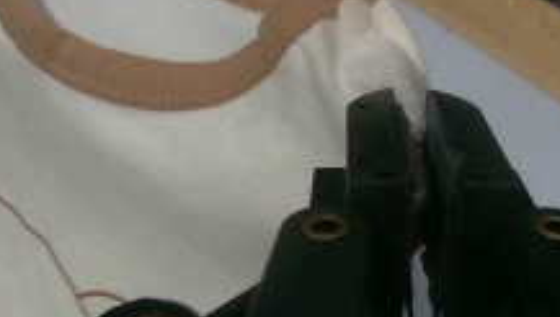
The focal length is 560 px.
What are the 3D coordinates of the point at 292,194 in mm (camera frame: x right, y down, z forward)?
(3, 8, 123)

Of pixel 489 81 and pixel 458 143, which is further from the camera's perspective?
pixel 489 81

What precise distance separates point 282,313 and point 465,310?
33 mm

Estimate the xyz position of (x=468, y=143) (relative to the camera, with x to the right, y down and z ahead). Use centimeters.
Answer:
(3.0, -0.2, 8.5)

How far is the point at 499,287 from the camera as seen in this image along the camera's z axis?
2.91 inches

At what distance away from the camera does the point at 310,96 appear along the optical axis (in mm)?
114

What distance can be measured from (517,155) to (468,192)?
0.763ft

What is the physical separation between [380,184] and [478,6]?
13.55 inches

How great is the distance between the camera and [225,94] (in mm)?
129

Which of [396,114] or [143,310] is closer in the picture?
[143,310]

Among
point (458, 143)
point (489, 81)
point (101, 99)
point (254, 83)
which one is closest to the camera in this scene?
point (458, 143)

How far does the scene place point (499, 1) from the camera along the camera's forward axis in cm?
38.0

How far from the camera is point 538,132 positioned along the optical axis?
29.3 cm

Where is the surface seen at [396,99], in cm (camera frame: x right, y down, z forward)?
(2.2, -1.1, 10.2)

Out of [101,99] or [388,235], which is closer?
[388,235]

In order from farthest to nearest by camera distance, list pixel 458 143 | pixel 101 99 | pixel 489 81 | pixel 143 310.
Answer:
1. pixel 489 81
2. pixel 101 99
3. pixel 458 143
4. pixel 143 310

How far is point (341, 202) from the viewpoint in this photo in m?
0.087

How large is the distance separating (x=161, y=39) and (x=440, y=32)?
231mm

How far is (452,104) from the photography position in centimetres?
9.7

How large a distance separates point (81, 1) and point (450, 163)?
12.4 cm

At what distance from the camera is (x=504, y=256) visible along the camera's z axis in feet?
0.226

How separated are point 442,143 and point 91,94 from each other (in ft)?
0.325

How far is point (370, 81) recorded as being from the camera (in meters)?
0.104
